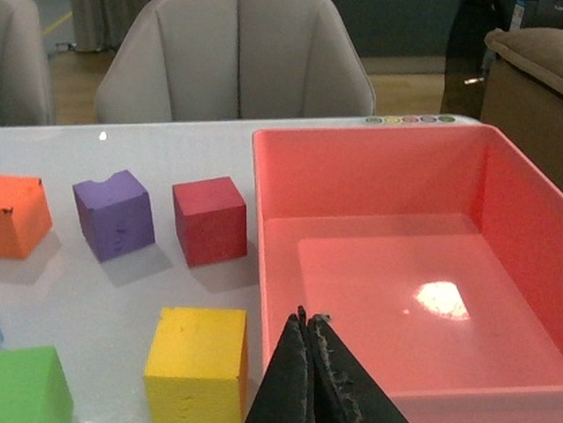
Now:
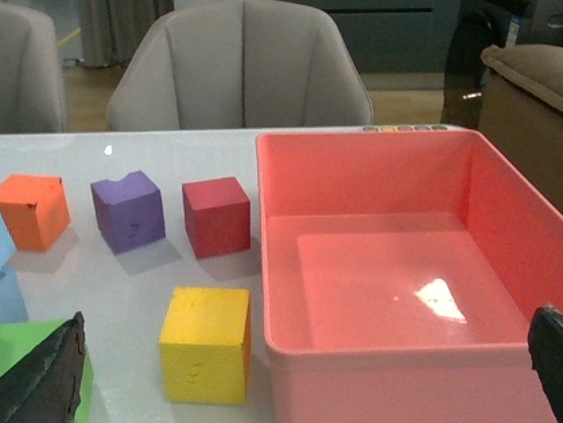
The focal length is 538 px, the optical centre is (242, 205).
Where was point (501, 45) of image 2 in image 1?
[506, 28]
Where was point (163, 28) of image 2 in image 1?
[153, 13]
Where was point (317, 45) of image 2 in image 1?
[316, 30]
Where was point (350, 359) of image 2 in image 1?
hidden
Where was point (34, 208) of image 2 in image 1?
[10, 213]
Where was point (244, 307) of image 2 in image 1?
[240, 330]
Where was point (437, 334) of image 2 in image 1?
[452, 355]
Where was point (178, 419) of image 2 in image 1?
out of view
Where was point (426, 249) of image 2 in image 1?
[437, 255]
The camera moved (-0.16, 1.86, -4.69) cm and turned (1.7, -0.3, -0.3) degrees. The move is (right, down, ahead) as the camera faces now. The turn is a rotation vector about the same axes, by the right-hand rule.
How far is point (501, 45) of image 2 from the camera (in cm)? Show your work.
Match in image 1: (506, 28)
Lens distortion: small
Without the rotation = (506, 28) rotated by (-1.7, 0.3, 0.3) degrees = (508, 46)
Parallax in x = 508 - 501 = 7 px, too small to triangulate
Depth by eye ≈ 182.4 cm
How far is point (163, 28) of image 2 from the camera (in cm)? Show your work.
Match in image 1: (153, 13)
Lens distortion: small
Without the rotation = (153, 13) rotated by (-1.7, 0.3, 0.3) degrees = (158, 31)
Parallax in x = 158 - 163 = -5 px, too small to triangulate
Depth by eye ≈ 101.9 cm
